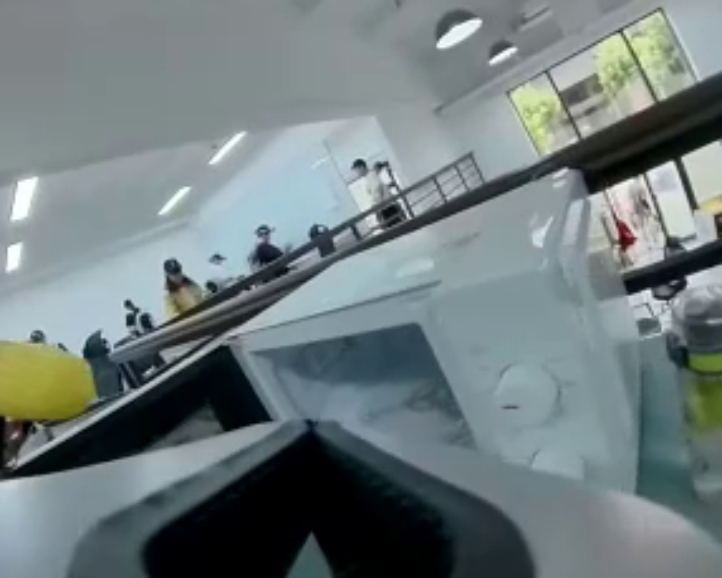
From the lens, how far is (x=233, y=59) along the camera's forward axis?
112.65 inches

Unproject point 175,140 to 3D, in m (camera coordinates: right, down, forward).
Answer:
(-1.292, -1.019, 2.333)

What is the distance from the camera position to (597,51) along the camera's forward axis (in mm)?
5340

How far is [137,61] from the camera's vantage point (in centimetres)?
214.1

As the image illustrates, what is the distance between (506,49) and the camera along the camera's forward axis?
4.968 metres

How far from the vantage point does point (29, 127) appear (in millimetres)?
1548

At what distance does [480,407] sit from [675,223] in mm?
7752

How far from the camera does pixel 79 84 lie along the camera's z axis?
1.800 m

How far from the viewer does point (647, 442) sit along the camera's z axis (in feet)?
1.035

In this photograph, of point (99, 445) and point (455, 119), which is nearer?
point (99, 445)

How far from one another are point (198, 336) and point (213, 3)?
10.803 feet

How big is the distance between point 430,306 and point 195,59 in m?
3.221

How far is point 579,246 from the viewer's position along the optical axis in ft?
0.869

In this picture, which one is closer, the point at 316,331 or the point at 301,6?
the point at 316,331

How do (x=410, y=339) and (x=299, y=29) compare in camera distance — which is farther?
(x=299, y=29)

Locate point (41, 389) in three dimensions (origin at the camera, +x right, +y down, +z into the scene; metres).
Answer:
(-0.173, 0.062, 0.170)

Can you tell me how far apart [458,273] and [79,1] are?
10.477 ft

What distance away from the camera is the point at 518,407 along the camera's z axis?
0.238 m

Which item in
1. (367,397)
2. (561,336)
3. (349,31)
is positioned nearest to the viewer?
(561,336)

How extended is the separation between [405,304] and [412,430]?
0.237 m

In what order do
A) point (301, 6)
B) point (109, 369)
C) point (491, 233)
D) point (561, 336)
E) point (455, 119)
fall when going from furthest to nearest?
1. point (455, 119)
2. point (301, 6)
3. point (109, 369)
4. point (491, 233)
5. point (561, 336)

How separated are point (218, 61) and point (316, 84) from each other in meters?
1.252

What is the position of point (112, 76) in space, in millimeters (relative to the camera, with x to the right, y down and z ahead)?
(-1658, -1386, 1983)
